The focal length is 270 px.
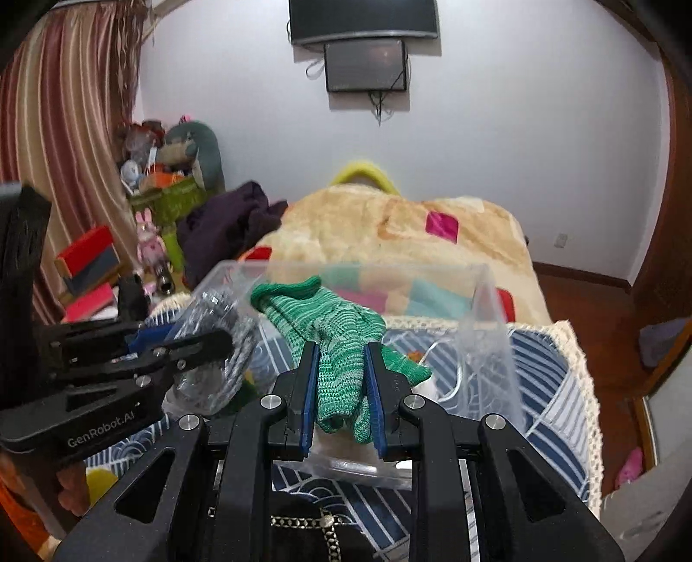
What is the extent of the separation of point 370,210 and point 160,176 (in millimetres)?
1236

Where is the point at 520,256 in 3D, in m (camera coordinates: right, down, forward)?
(0.454, -0.077, 0.550)

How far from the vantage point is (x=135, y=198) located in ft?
3.936

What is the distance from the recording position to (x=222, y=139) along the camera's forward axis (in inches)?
53.83

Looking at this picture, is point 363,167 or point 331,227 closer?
point 331,227

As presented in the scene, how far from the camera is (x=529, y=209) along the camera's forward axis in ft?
3.848

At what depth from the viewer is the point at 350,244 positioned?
60.0 centimetres

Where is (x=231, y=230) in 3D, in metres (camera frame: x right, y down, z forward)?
(-0.265, -0.141, 0.617)

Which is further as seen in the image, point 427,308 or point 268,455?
point 427,308

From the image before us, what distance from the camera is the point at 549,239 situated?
1.224 m

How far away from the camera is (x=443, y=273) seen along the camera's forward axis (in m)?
0.204

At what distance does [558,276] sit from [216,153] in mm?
2300

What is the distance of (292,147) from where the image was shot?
1.331 meters

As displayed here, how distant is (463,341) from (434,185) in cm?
127.5

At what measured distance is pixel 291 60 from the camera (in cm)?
101.2

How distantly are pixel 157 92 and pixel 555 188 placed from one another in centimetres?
264.1

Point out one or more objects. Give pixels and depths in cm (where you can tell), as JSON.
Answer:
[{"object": "green knitted glove", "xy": [329, 320], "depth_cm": 13.1}, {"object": "white wall", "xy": [519, 130], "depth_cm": 94.4}, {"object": "clear plastic box", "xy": [489, 329]}, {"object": "pale chain", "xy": [325, 523]}]

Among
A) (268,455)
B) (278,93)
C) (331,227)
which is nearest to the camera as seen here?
(268,455)
